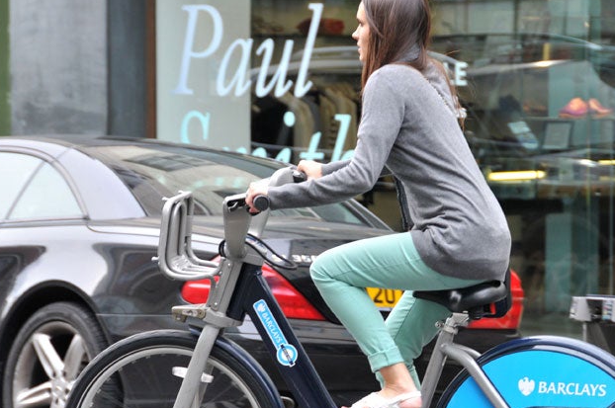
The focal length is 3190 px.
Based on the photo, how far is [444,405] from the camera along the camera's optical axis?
948 centimetres

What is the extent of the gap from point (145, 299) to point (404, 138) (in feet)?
12.2

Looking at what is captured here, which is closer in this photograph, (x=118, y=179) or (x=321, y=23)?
(x=118, y=179)

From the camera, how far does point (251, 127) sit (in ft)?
79.0

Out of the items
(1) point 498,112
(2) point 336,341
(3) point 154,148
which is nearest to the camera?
(2) point 336,341

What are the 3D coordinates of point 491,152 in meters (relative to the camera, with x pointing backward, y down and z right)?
(-22.34, -0.36, 1.29)

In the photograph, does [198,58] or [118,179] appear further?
[198,58]

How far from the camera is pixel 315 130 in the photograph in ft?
76.9

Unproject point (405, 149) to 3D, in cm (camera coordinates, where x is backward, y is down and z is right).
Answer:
(-936, -16, 29)

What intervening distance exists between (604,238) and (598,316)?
28.4 feet

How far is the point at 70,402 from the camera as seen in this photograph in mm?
9967

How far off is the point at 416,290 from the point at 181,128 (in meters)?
14.9

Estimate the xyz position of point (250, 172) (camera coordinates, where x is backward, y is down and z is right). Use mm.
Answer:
(-14491, -144, -258)

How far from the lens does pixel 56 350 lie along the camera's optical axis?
13681mm

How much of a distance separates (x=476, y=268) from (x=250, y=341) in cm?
323

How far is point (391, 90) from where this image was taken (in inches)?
364

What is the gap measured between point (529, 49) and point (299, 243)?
9.61 metres

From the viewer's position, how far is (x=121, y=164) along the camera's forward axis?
14.1m

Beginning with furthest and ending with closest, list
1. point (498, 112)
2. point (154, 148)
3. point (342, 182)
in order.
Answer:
point (498, 112) → point (154, 148) → point (342, 182)

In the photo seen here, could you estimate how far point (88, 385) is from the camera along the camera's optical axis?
9.90m

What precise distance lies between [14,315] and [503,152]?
350 inches

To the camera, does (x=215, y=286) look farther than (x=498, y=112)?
No

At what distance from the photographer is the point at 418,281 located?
9.42 meters
